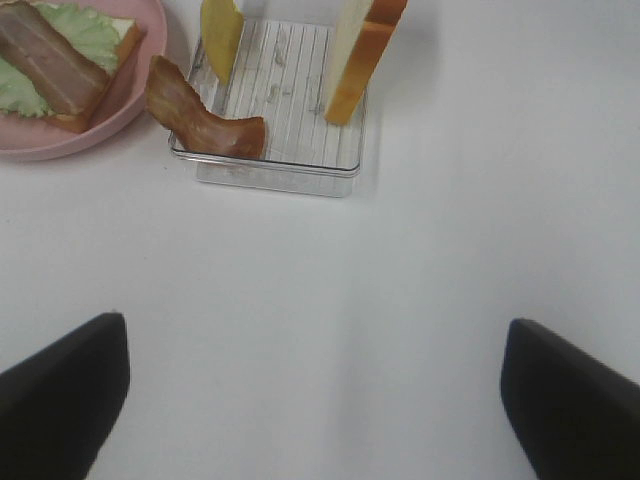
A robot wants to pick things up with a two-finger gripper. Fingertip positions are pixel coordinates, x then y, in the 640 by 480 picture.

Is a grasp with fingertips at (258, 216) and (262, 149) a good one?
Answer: Yes

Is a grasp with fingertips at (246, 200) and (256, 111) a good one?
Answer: Yes

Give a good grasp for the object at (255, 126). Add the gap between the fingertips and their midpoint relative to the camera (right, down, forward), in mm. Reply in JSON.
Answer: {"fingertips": [[229, 192], [241, 110]], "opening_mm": 72, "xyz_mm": [-63, -54, 376]}

